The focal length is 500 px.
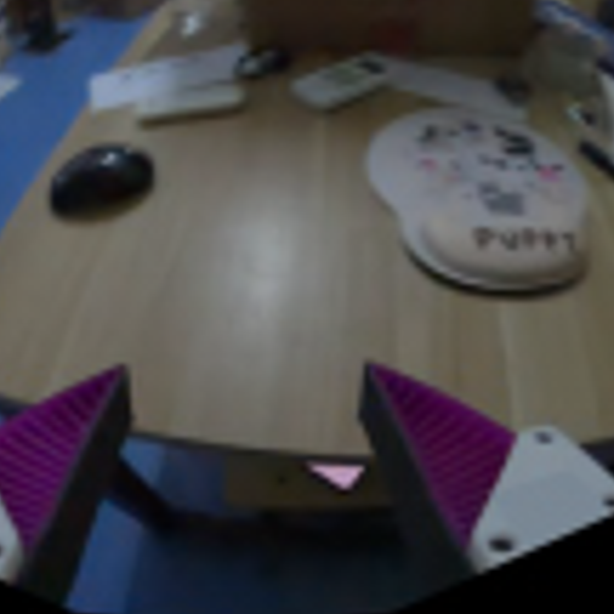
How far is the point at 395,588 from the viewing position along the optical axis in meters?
0.875

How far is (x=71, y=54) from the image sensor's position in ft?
6.860

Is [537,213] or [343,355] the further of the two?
[537,213]

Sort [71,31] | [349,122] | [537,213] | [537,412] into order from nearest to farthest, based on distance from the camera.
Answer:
[537,412]
[537,213]
[349,122]
[71,31]

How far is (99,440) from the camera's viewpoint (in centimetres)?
12.7

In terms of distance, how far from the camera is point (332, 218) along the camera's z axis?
41.7cm

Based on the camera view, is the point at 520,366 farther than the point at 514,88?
No

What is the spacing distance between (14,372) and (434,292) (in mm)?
315

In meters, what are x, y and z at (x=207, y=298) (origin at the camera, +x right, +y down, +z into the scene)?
(-0.073, -0.005, 0.366)

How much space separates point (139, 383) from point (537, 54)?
63.7cm

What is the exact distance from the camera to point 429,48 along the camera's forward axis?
1.971 ft

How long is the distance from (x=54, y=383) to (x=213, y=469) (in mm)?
770

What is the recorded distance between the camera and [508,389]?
12.68 inches

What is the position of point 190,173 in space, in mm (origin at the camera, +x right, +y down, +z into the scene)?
(-110, -125, 450)

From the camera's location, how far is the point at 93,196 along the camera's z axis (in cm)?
41.1

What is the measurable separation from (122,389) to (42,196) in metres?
0.362

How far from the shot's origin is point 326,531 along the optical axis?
3.127 feet

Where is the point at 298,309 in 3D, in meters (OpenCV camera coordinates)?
(-0.006, 0.002, 0.362)

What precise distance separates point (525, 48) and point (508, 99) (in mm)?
151

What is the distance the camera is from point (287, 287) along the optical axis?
0.373 m

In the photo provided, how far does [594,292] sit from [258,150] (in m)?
0.345

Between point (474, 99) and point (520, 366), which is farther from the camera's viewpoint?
point (474, 99)

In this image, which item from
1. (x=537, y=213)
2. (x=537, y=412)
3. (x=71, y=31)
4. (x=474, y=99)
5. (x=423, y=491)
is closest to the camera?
(x=423, y=491)
